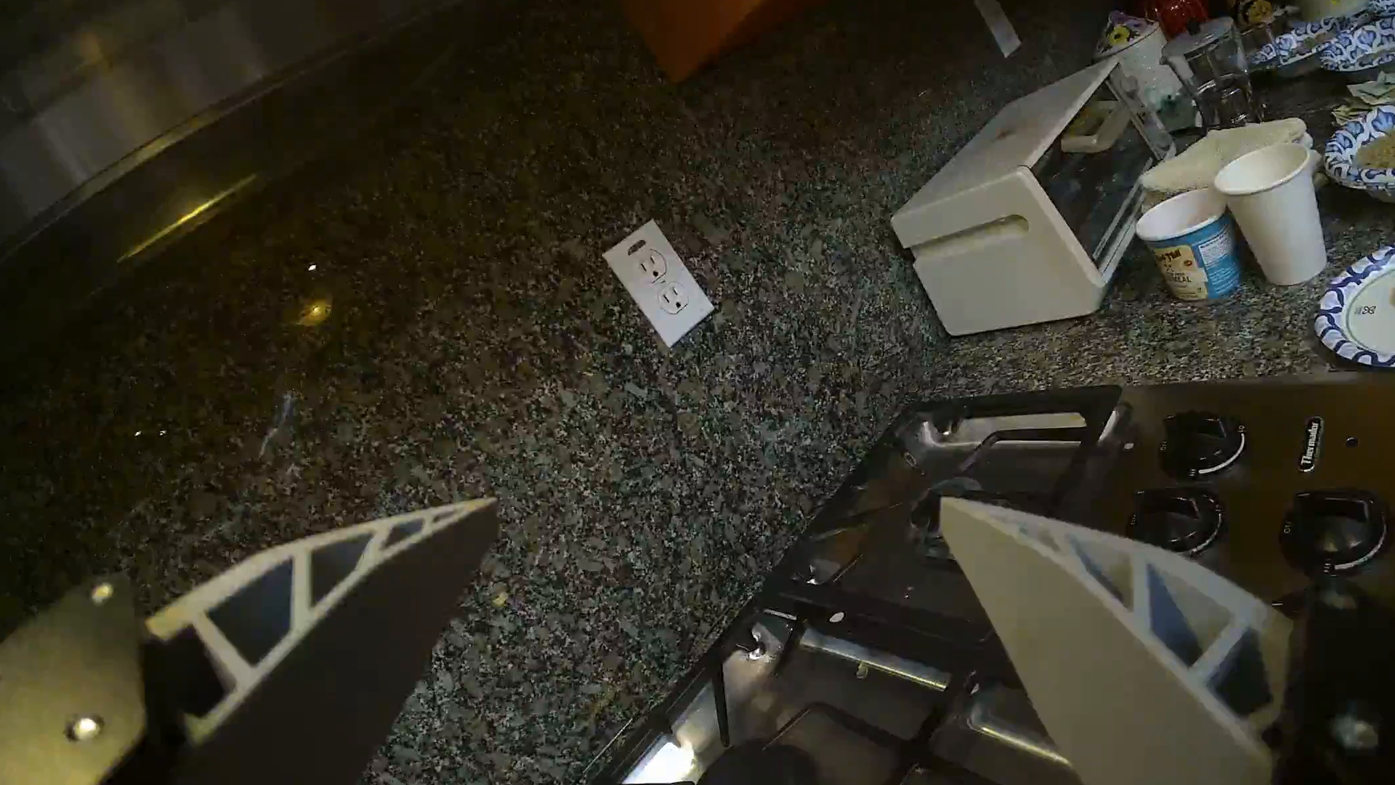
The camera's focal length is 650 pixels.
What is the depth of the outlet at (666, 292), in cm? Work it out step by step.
Actual span ≈ 11.2 cm
Edge pixels: (627, 237), (691, 328)
Span in the image = sqrt((691 - 627)^2 + (328 - 237)^2) = 111 px
Depth = focal length * actual span / span in the image = 650 * 11.2 / 111 = 65.6 cm
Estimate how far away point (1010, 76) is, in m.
1.030
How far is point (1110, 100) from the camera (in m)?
0.752
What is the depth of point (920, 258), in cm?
80.5
